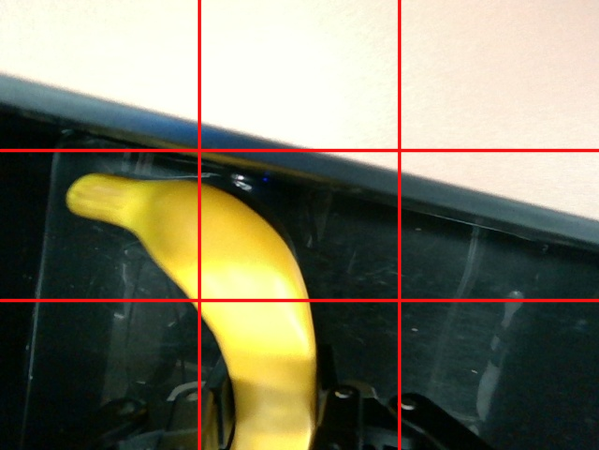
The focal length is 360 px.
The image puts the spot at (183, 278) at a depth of 12.2 centimeters.
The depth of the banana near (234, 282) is 12.0 centimeters.
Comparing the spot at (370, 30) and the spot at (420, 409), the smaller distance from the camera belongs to the spot at (420, 409).
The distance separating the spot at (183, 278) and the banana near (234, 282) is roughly 1.8 centimeters.
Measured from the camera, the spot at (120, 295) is 16.1 centimeters away.
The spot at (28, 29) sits 13.8 centimeters from the camera.
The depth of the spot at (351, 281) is 16.8 centimeters.
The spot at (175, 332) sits 16.6 centimeters from the camera.
